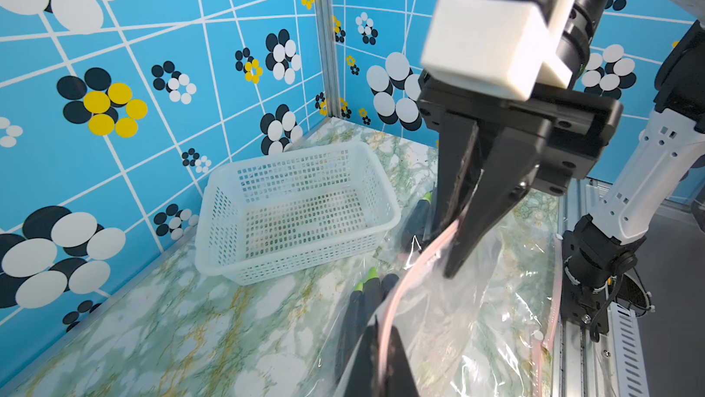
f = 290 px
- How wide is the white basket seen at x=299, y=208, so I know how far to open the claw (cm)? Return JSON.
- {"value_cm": 25.4}
